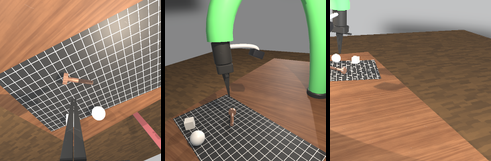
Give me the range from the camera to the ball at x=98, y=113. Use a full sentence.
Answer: Looking through the camera, the ball at x=98, y=113 is about 259 mm away.
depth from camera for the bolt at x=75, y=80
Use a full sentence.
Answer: From the look of it, the bolt at x=75, y=80 is 216 mm from the camera.
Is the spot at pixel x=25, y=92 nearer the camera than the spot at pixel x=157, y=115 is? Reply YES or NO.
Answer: YES.
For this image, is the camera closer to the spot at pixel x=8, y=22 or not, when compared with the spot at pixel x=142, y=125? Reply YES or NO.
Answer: YES.
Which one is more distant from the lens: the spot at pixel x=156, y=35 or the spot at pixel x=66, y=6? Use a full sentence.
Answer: Between the spot at pixel x=156, y=35 and the spot at pixel x=66, y=6, the one lying at greater depth is the spot at pixel x=156, y=35.
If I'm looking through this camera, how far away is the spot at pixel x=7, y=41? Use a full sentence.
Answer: The spot at pixel x=7, y=41 sits 178 mm from the camera.
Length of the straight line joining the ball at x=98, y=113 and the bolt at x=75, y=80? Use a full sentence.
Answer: In the real scene, the ball at x=98, y=113 and the bolt at x=75, y=80 are separated by 124 mm, point to point.
